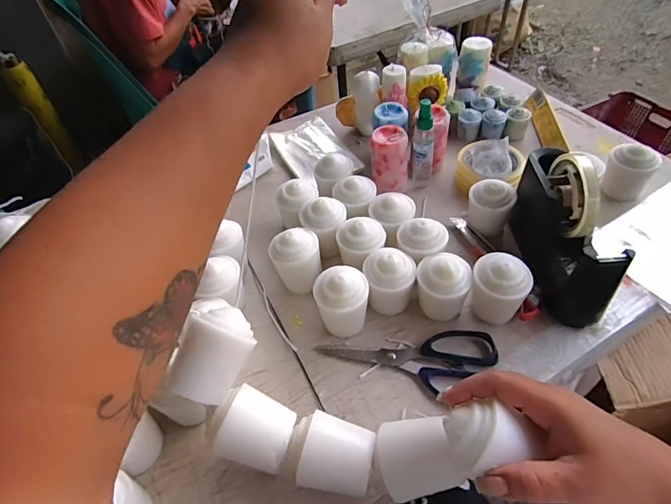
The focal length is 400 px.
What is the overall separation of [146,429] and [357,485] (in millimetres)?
204

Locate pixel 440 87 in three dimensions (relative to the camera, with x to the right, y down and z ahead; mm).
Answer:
(172, -270, 636)

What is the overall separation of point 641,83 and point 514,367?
2.466 m

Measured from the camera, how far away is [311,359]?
441 millimetres

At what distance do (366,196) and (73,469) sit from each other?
414 millimetres

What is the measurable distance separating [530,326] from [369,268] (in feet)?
0.613

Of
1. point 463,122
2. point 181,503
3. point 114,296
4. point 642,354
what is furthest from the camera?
point 463,122

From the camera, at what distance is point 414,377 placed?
416 millimetres

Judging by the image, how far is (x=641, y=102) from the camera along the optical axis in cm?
145.3

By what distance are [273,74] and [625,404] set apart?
54.0 centimetres

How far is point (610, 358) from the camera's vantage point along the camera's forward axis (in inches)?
20.03

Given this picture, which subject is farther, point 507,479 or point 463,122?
point 463,122

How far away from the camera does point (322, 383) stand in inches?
16.66

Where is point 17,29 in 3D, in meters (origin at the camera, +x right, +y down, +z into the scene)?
(-1.261, -0.888, 1.586)

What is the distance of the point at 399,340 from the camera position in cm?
44.5

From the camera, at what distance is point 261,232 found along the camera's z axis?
56.7 cm

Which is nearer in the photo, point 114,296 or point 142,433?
point 114,296

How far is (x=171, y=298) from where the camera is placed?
0.618 feet

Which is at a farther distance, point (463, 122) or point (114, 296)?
point (463, 122)

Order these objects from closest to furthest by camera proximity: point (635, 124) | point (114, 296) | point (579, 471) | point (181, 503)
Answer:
point (114, 296) < point (579, 471) < point (181, 503) < point (635, 124)

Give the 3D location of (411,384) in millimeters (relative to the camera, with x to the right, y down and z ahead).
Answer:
(76, 131, 413)

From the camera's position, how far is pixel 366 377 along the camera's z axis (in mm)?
424

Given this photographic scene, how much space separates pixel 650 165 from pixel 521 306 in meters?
0.262
